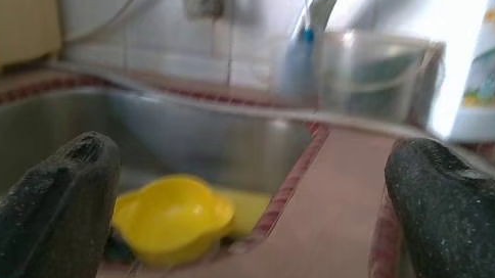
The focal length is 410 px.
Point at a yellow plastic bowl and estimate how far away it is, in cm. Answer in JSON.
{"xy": [171, 221], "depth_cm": 47.8}
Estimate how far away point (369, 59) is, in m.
0.41
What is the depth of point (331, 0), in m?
0.46
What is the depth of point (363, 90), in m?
0.42
